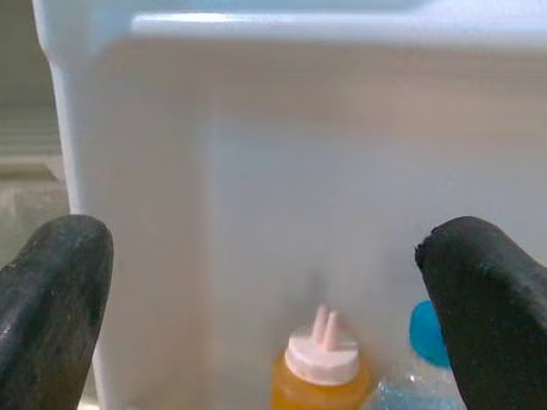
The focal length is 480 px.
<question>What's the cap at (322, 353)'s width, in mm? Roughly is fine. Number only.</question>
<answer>32</answer>
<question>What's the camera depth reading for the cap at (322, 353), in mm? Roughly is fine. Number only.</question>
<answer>220</answer>
